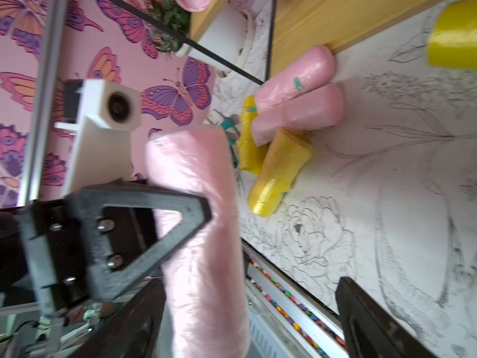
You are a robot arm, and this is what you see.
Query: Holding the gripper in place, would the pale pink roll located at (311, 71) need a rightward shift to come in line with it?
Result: no
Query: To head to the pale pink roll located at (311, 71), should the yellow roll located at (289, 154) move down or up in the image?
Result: up
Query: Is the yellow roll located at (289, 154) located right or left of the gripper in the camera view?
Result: right
